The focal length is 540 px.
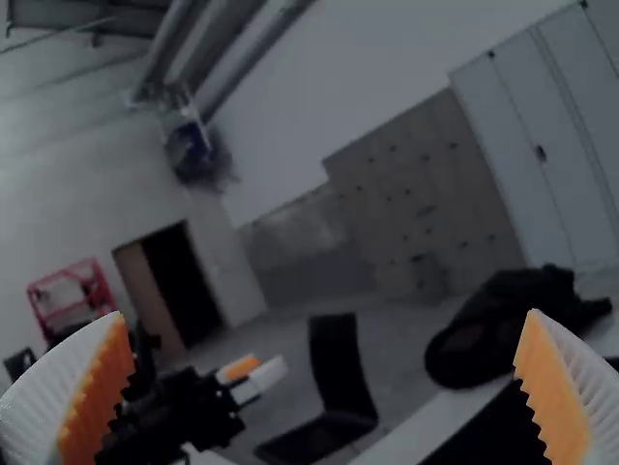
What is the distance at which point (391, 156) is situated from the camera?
517.9 centimetres

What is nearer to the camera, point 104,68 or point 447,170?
point 447,170

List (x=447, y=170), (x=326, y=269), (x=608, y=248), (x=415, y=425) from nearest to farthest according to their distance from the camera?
(x=415, y=425), (x=608, y=248), (x=447, y=170), (x=326, y=269)

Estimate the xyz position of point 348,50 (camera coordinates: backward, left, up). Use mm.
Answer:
(-5167, -328, 1957)

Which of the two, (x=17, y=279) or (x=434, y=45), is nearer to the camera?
(x=434, y=45)

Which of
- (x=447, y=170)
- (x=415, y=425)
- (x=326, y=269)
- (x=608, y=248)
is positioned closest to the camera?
(x=415, y=425)

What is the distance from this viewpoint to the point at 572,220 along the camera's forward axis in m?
3.79

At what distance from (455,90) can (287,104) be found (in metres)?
2.57

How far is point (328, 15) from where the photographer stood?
5171 millimetres

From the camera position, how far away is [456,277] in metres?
5.13

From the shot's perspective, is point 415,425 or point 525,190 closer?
point 415,425

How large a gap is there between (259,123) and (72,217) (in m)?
2.81

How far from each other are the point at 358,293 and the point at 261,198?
2.03 m

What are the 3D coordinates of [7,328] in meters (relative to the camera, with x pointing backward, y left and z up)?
(-5.605, 3.925, -1.094)

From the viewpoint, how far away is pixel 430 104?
4511mm

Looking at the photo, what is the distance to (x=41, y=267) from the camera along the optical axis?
6044 mm

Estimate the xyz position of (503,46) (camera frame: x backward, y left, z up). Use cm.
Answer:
(-361.6, -143.1, 149.6)

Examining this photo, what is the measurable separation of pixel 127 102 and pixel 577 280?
20.818 feet

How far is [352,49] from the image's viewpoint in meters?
5.12

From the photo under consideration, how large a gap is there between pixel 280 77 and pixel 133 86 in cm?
242.1

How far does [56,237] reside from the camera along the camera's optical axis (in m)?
6.24

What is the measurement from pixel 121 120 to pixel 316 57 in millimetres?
3188

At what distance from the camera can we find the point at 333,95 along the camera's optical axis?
5613mm
